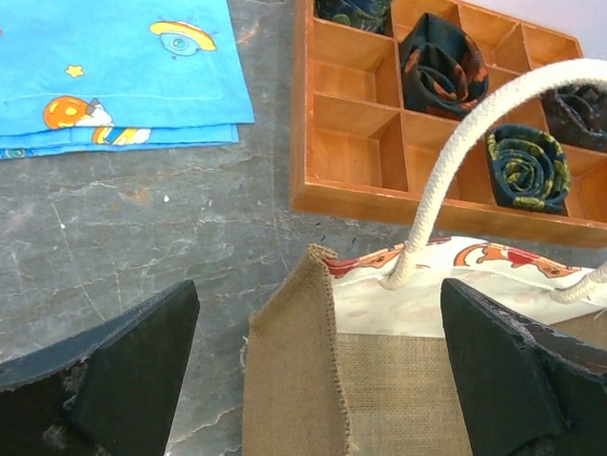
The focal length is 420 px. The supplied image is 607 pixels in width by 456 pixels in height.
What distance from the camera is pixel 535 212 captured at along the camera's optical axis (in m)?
0.36

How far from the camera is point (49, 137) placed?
1.036 ft

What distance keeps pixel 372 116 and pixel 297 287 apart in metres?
0.22

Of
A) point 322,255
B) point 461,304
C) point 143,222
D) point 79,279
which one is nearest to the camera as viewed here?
point 461,304

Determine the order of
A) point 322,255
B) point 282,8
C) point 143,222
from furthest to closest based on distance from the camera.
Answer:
point 282,8
point 143,222
point 322,255

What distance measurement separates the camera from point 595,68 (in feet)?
0.48

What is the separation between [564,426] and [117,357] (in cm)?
8.9

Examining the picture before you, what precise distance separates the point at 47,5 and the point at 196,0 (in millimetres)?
122

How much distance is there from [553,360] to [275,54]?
0.40 meters

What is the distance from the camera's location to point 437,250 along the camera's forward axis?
210mm

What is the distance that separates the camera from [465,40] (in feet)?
1.28

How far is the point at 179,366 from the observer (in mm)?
129

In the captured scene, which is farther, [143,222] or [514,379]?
[143,222]

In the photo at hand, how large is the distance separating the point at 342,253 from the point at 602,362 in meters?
0.28

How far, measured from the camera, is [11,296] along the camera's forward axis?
0.28m

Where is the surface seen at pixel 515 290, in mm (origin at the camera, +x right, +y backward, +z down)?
(128, -247, 38)

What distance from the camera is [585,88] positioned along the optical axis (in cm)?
44.0

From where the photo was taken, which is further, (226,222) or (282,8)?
(282,8)

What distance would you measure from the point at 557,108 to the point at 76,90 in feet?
1.42

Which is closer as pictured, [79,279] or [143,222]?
[79,279]

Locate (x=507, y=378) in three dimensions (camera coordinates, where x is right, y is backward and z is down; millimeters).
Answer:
(46, -93, 34)

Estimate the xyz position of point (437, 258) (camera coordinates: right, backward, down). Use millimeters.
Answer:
(70, -217, 16)

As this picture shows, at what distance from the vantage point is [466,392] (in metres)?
0.12
